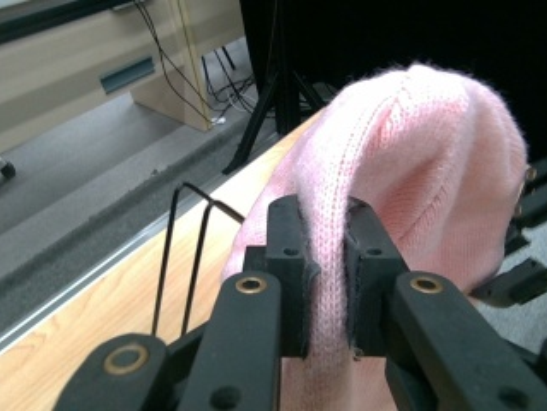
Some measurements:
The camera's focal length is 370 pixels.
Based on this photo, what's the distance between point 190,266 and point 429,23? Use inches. 45.7 inches
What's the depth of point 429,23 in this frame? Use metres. 1.163 metres
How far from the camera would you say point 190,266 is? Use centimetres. 39.2 centimetres
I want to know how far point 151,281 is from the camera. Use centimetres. 38.1 centimetres
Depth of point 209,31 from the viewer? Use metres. 1.514 metres
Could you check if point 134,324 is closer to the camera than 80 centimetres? Yes
